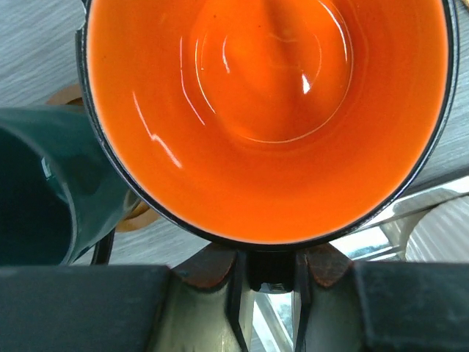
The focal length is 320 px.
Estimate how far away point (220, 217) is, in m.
0.099
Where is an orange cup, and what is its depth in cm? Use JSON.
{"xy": [267, 109], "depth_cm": 15.6}
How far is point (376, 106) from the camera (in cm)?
11.9
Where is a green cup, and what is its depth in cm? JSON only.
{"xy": [10, 190], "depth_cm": 18.4}
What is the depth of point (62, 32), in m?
0.212
